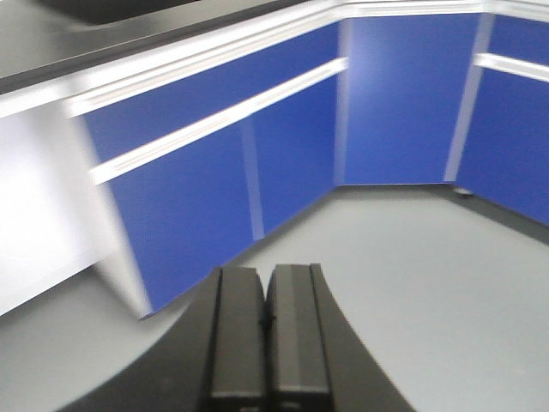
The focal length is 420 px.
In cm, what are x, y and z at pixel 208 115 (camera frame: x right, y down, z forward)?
(-12.8, -15.8, 93.2)

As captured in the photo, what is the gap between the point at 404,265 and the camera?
1.259m

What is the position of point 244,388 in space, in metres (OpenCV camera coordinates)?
(-0.004, 0.036, 0.076)

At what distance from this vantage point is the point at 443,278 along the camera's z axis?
3.975ft

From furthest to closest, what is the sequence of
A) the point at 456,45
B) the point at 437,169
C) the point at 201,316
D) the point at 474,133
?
1. the point at 437,169
2. the point at 474,133
3. the point at 456,45
4. the point at 201,316

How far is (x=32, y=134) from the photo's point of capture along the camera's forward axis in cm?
103.0

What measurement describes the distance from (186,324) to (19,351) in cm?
127.1

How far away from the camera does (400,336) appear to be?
1082 mm

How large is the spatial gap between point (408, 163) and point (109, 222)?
996mm

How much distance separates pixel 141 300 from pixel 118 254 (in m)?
0.135

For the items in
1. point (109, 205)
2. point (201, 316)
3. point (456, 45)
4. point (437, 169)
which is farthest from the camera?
point (437, 169)

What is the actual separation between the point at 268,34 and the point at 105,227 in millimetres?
583

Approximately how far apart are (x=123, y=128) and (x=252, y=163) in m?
0.382

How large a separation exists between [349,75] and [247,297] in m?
1.220

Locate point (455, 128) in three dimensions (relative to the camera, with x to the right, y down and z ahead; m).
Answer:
(0.603, -0.187, 1.351)

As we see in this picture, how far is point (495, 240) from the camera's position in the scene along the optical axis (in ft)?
4.288

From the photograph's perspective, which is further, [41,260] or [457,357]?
[41,260]

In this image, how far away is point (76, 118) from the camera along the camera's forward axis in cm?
75.0

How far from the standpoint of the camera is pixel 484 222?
1.367m

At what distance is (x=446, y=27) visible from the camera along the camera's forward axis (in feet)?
3.817

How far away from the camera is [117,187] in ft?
2.819

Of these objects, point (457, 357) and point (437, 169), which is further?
point (437, 169)

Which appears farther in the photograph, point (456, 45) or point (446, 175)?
point (446, 175)
